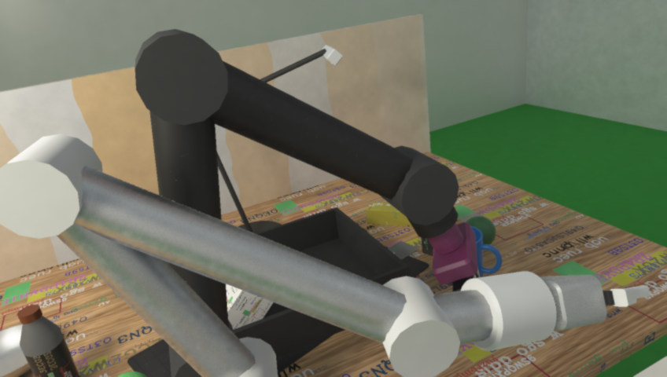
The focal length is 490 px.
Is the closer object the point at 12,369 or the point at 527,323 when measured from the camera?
the point at 527,323

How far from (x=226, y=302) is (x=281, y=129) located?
0.216m

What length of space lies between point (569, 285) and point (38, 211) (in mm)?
462

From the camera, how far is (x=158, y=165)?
50.3 cm

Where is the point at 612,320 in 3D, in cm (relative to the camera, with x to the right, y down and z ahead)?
(43.8, 20.8, 77.6)

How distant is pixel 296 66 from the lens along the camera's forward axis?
1036 mm

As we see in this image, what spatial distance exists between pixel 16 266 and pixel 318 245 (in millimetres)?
712

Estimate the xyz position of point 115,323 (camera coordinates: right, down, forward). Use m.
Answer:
(-0.416, 0.257, 0.943)

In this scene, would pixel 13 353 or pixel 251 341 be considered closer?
pixel 251 341

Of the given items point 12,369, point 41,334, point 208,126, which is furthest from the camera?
point 12,369

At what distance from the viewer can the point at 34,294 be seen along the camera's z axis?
1.082 metres

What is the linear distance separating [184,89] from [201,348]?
23.8 cm

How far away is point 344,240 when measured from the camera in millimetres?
1098

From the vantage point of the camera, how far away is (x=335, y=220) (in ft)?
3.632

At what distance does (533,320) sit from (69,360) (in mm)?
692

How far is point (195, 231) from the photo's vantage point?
39.5 cm

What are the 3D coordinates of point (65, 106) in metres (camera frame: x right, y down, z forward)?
(-0.595, -0.183, 1.099)

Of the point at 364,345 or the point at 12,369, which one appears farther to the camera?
the point at 12,369

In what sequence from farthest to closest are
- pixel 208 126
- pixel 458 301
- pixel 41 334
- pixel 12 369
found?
pixel 12 369
pixel 41 334
pixel 208 126
pixel 458 301

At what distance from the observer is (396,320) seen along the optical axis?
16.68 inches

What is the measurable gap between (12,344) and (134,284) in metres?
0.675

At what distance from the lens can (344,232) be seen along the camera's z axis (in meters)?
1.077

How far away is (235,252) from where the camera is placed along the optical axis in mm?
400
